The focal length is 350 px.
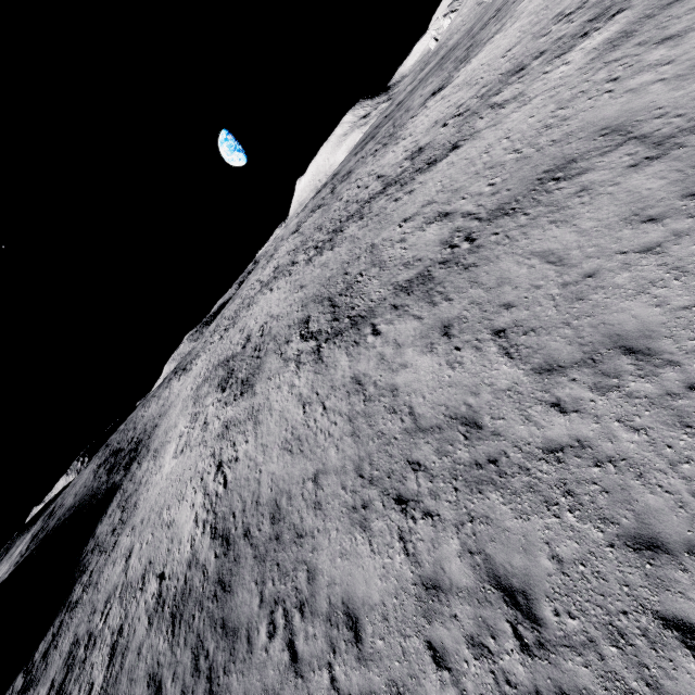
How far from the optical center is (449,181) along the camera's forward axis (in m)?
20.2

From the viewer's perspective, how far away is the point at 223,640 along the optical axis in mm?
11266

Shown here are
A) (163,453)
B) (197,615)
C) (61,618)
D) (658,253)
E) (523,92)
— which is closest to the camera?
(658,253)

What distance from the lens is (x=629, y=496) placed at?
20.7 feet

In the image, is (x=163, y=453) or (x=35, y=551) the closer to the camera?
(x=163, y=453)

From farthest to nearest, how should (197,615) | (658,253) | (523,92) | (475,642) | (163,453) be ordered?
(163,453) → (523,92) → (197,615) → (658,253) → (475,642)

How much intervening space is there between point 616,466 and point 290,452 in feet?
38.5

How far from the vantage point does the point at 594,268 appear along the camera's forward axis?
9656 mm

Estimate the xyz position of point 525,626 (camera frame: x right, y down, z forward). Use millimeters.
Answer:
(3199, 5019, 6262)

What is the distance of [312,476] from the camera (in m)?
13.2

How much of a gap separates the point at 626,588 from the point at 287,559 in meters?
9.21

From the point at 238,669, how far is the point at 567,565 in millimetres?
9742

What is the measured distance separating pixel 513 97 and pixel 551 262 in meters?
15.5

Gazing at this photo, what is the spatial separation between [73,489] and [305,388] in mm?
78021

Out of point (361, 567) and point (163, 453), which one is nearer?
point (361, 567)

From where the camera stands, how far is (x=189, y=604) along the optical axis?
13797 millimetres

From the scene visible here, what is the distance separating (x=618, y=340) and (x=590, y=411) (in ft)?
6.24

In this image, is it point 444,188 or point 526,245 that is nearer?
point 526,245

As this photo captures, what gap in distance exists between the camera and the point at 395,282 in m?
17.7

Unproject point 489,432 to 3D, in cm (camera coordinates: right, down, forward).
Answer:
(368, 221, 902)

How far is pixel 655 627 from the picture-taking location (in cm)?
521

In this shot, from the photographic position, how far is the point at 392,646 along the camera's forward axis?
24.9 feet

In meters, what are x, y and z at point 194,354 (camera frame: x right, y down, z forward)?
(-31.23, 1.44, 71.12)
